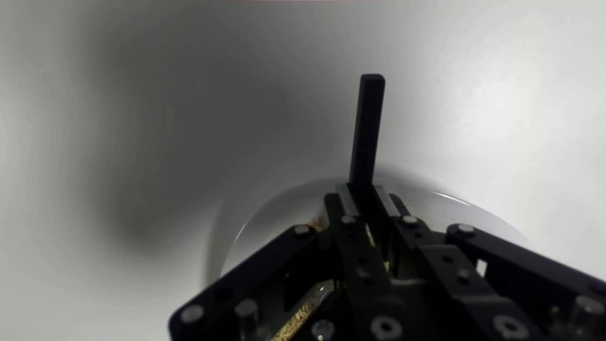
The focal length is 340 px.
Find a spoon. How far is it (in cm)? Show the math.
Position in the image: (367, 128)
Edge pixels: (359, 194), (373, 74)
Apparent size = sqrt((373 - 359)^2 + (194 - 74)^2) = 121 px
Real size: about 5.5 cm
Depth = focal length * real size / apparent size = 340 * 5.5 / 121 = 15.5 cm
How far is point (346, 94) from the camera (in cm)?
22.9
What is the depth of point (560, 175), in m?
0.235
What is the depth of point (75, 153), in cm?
25.1
